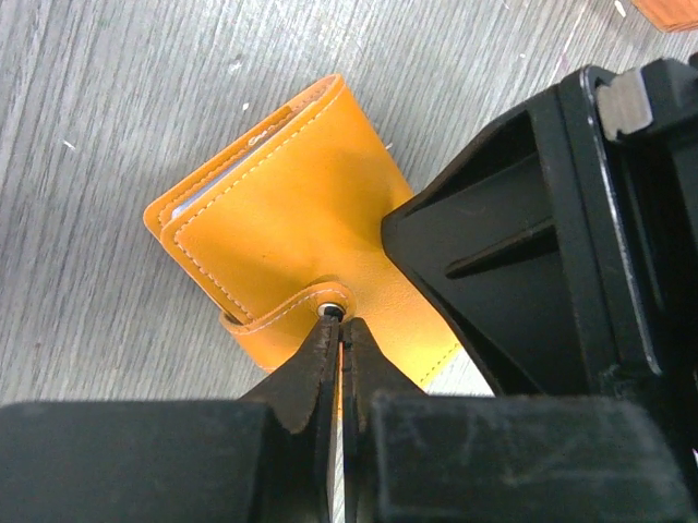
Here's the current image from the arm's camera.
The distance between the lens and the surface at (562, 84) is 0.079 meters.
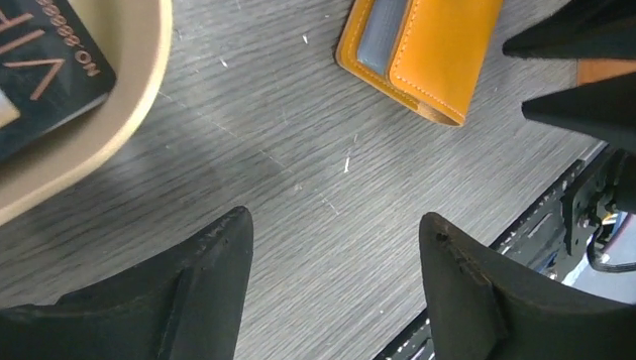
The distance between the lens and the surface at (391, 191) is 0.215 meters.
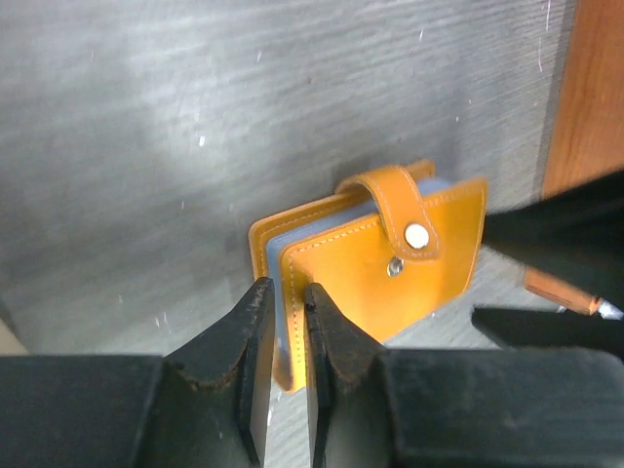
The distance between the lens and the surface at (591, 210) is 0.183 meters.
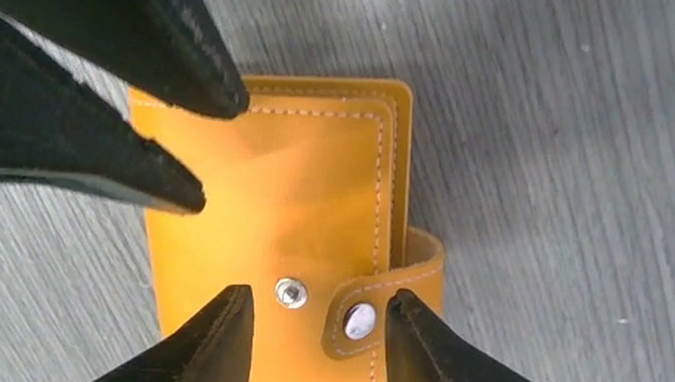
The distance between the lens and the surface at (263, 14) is 0.171 meters.
